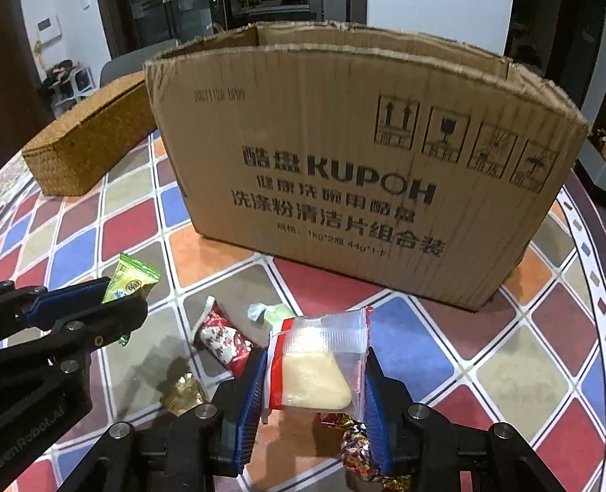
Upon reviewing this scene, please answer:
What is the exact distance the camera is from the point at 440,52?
0.184 meters

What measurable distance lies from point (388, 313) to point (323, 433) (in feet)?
0.296

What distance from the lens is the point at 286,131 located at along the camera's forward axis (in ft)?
0.452

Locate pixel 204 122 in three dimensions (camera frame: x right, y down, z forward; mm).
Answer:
(-55, -70, 150)

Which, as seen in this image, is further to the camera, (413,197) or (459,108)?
(413,197)

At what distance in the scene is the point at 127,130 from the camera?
1.211 ft

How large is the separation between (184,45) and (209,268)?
6.72 inches

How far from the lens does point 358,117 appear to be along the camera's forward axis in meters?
0.118

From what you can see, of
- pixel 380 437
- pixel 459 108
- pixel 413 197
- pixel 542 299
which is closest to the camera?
pixel 380 437

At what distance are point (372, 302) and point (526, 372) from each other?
0.127 metres

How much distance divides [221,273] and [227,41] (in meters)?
0.193

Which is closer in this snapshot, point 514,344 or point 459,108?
point 459,108

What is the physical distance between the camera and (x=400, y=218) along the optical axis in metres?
0.151

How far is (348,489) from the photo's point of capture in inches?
4.69

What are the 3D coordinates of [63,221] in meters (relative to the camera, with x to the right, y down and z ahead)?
(-0.312, -0.041, 0.293)

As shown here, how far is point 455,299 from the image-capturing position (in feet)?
0.591

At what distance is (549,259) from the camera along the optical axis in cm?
21.3

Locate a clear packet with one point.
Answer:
(319,360)
